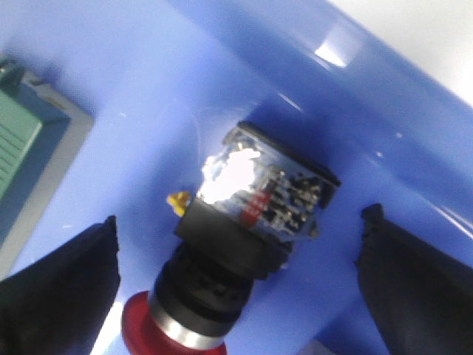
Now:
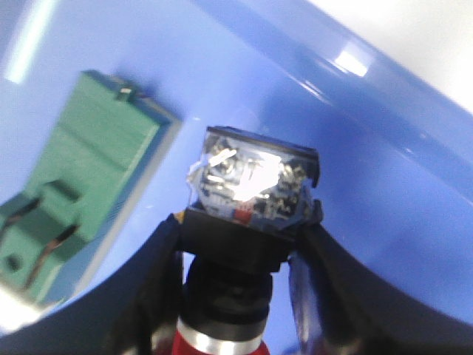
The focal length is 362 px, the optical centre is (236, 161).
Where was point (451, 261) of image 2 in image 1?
hidden
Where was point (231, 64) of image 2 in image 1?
[163, 42]
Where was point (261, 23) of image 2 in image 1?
out of view
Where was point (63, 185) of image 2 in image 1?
out of view
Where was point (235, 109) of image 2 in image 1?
[169, 103]
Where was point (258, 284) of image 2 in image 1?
on the gripper
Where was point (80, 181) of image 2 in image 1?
out of view
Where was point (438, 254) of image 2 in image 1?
hidden
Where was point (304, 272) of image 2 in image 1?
on the gripper
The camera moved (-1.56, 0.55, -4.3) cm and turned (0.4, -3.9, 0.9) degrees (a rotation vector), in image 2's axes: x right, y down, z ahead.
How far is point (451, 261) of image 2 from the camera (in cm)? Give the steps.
Match in image 1: hidden, so can't triangulate
Depth ≈ 16.9 cm
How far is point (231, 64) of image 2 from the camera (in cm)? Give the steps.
Match in image 1: (163, 42)
Lens distortion: small
Without the rotation = (163, 42) rotated by (-0.4, 3.9, -0.9) degrees = (187, 47)
Shift in x = 187 - 231 = -44 px
Pixels from centre = 187 - 236 = -49 px
Depth = (focal length · move right - pixels from centre · move ahead) / shift = (362 · (-1.56) - (-49) · (-4.3)) / (-44) = (-564.72 - 210.7) / (-44) = -775.42 / (-44) = 17.6 cm
